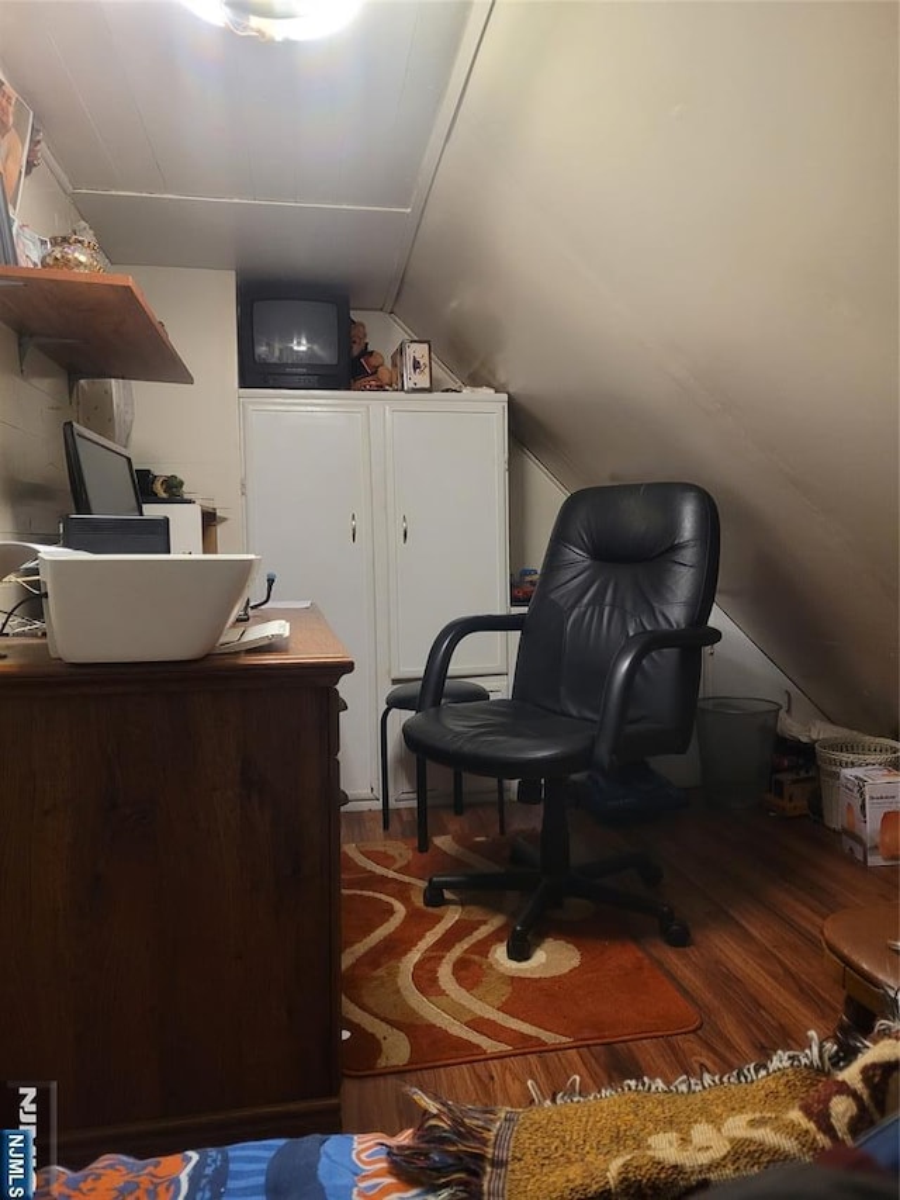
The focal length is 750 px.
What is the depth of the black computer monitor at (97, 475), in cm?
177.1
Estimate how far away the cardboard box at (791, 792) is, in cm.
277.0
